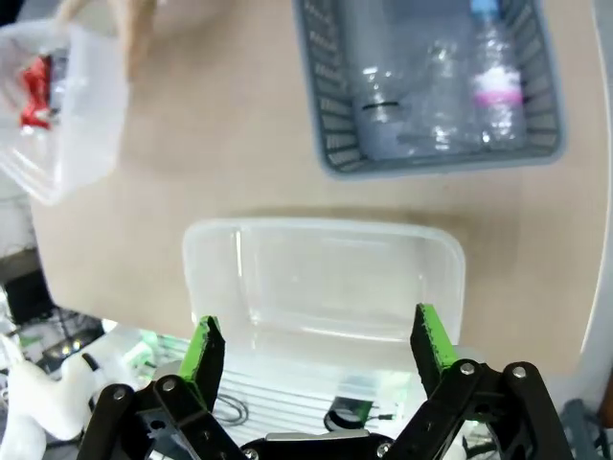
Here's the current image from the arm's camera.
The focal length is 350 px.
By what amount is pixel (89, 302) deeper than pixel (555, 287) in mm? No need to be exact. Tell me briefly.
Around 342 millimetres, I think.
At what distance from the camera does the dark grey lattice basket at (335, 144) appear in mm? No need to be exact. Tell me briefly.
I'd say 330 millimetres.
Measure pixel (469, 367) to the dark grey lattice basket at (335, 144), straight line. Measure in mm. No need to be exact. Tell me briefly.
approx 270 millimetres
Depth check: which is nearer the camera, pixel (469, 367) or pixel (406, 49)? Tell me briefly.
Pixel (469, 367) sits closer.
